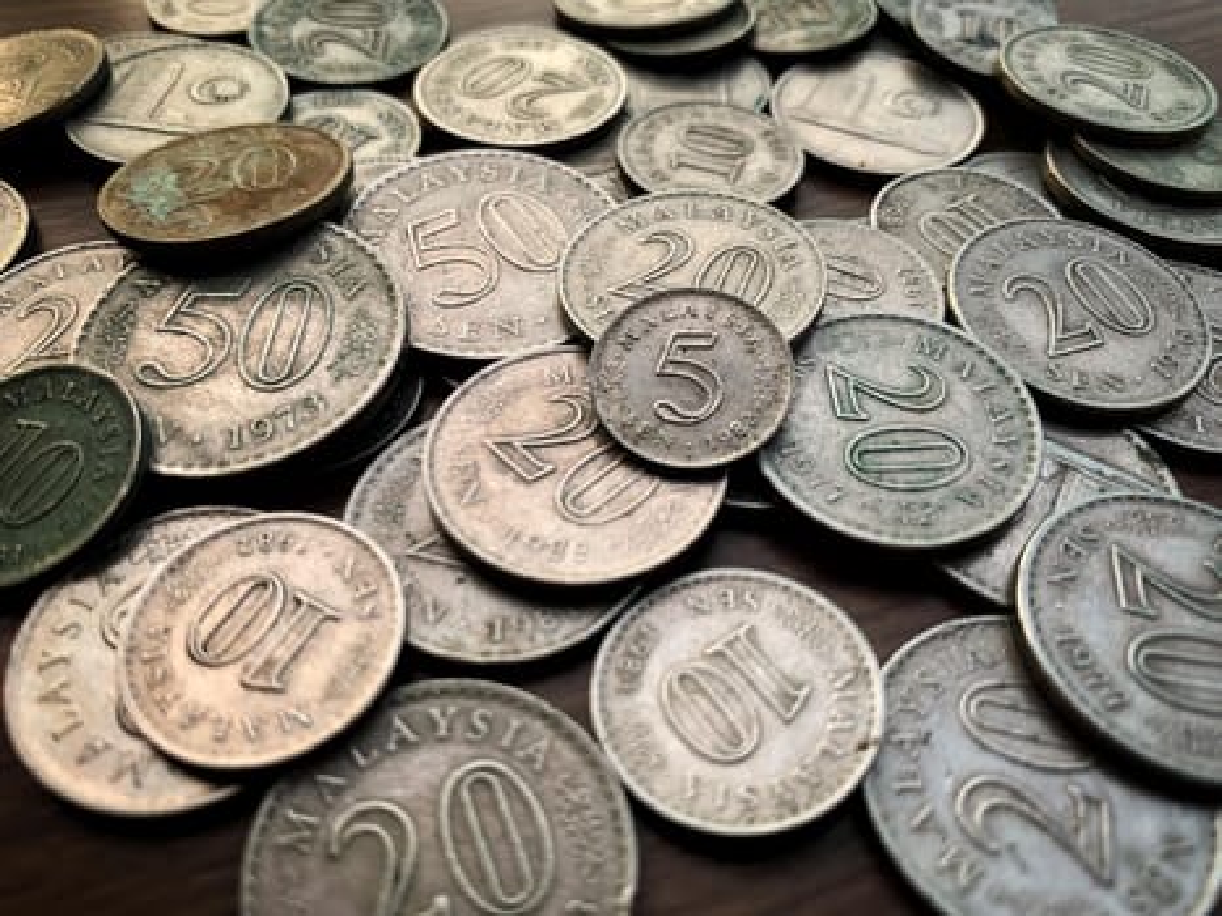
How far off is the coin at (249, 352) from whoever took this picture? In m, please.
I'd estimate 0.141 m.

Please verify whether the lens is less than 0.26 m from the point at (731, 697). (Y/N)
Y

What's the length of the vector from the point at (409, 349) to the coin at (249, 352)? In m, please.
approx 0.013 m

Judge whether the point at (571, 189) lies more than 0.33 m away from the camera. (Y/N)
N

I'd like the distance from the camera to the point at (409, 349). In m, please.
About 0.143 m from the camera.

how far away is the point at (582, 658) from the camera in this shot
In m, please.
Its depth is about 0.128 m.

